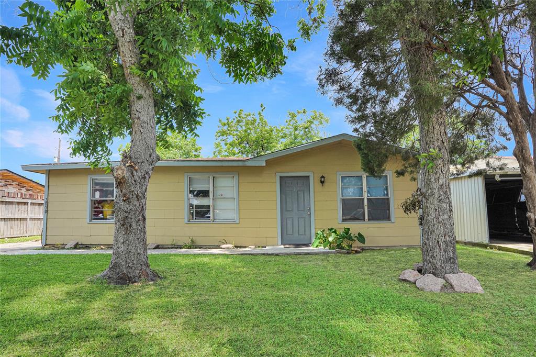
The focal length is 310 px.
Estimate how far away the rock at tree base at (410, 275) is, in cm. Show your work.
Opposite edges: (401, 272), (421, 276)
Physical size: about 32.0 cm
Size in pixels = sqrt((421 - 401)^2 + (276 - 272)^2) = 20 px
Depth = focal length * physical size / size in pixels = 310 * 32.0 / 20 = 496.0 cm
